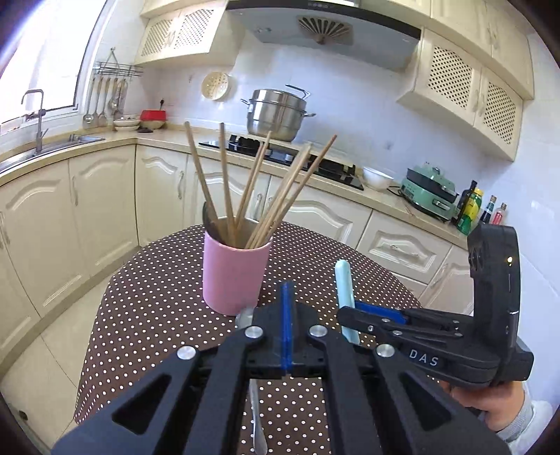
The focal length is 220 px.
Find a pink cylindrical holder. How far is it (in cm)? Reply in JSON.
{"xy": [232, 272], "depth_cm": 22.9}
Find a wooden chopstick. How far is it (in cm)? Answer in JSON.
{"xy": [232, 236], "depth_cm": 26.1}
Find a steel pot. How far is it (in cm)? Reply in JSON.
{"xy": [277, 111], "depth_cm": 87.4}
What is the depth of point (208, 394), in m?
0.045
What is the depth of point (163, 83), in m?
1.188
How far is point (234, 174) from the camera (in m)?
0.834
